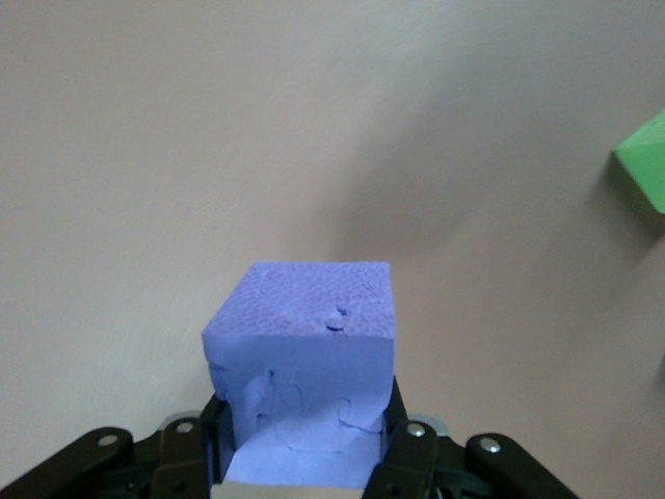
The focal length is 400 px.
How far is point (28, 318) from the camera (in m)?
0.272
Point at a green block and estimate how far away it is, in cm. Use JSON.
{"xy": [640, 153], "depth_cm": 25.5}
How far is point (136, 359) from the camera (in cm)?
28.1
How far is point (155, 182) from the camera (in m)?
0.263
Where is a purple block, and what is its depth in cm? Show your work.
Pixel: (298, 343)
Opposite edges: (211, 374), (392, 374)
Apparent span = 392 − 211 = 181 px
True span ≈ 5.5 cm
Depth = focal length × true span ÷ apparent span = 400 × 5.5 ÷ 181 = 12.2 cm
